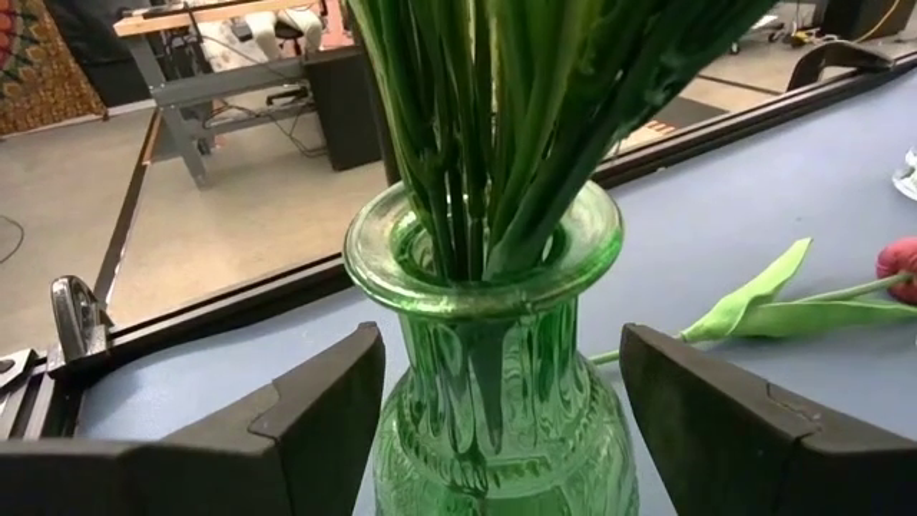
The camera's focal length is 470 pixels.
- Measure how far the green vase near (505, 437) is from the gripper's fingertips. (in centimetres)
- 2.3 cm
